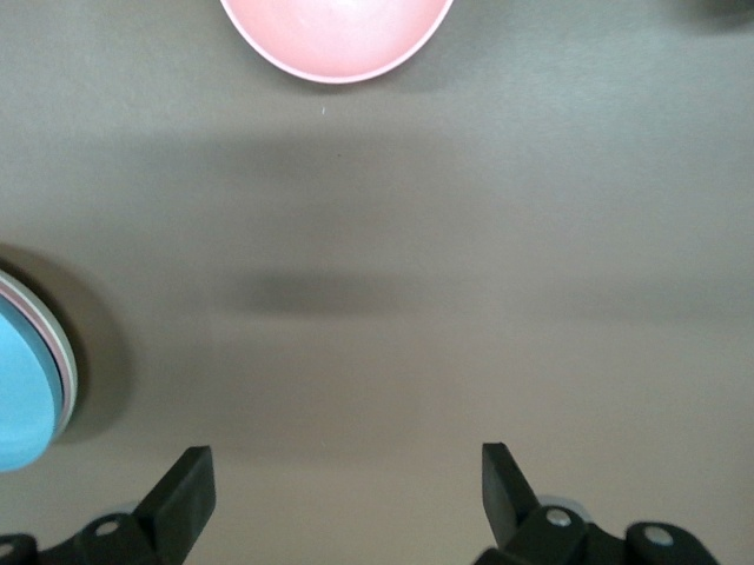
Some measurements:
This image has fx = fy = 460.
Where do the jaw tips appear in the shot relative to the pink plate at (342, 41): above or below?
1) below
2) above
1)
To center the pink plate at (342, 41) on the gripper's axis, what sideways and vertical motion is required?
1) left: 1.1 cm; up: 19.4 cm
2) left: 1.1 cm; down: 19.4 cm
1)
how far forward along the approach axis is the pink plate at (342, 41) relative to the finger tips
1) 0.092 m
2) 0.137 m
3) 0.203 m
2)
